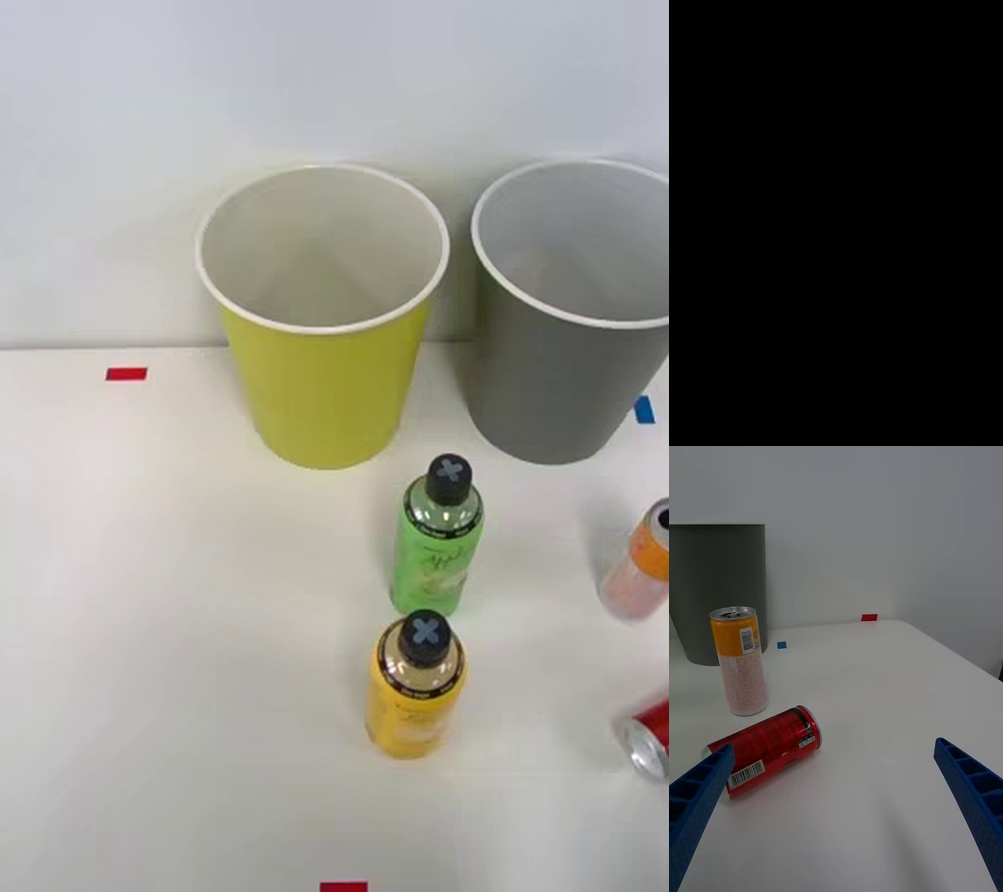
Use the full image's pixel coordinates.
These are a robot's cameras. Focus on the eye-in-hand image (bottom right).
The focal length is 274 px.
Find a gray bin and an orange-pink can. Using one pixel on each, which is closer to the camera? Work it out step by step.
Gray bin: at (718, 596), depth ≈ 43.1 cm
Orange-pink can: at (738, 660), depth ≈ 32.0 cm
Depths: 32.0 < 43.1
Closer: orange-pink can
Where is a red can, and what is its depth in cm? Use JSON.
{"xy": [766, 752], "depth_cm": 24.6}
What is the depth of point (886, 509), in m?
0.598
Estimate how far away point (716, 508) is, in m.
0.521
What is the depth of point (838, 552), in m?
0.619
